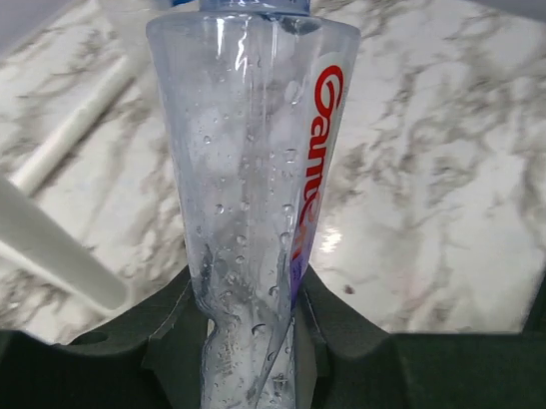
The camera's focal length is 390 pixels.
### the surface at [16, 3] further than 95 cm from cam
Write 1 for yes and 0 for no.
0

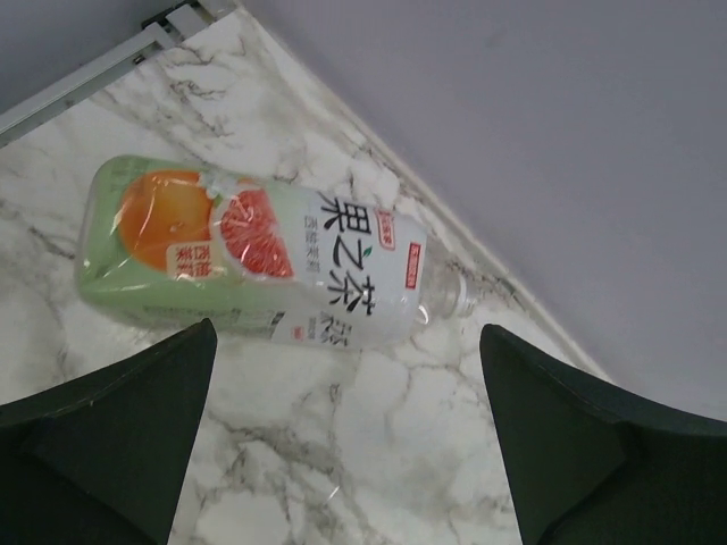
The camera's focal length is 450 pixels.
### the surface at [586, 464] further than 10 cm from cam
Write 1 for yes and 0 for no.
0

